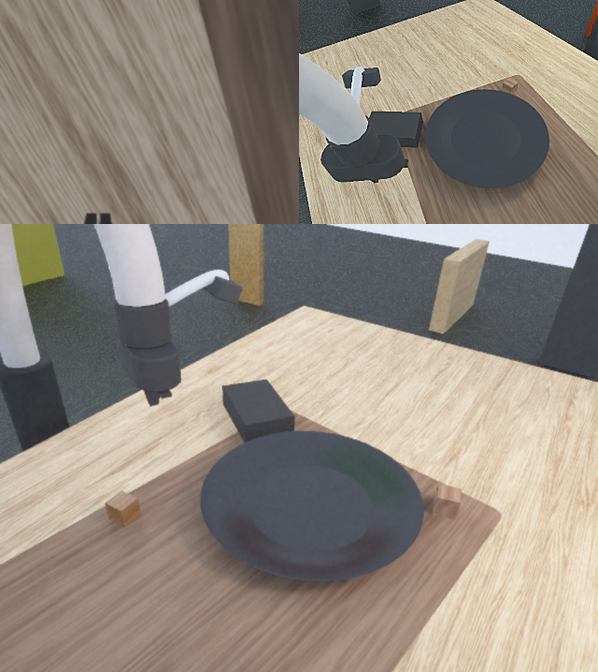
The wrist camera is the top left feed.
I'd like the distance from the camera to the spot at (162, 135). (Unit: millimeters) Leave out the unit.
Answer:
223
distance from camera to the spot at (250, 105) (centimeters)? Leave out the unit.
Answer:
22.0
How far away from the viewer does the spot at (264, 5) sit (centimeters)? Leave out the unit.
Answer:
20.2
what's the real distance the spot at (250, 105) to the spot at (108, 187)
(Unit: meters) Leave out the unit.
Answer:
0.075
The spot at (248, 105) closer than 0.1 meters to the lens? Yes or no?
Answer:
no
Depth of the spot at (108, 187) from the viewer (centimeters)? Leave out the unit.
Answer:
23.2
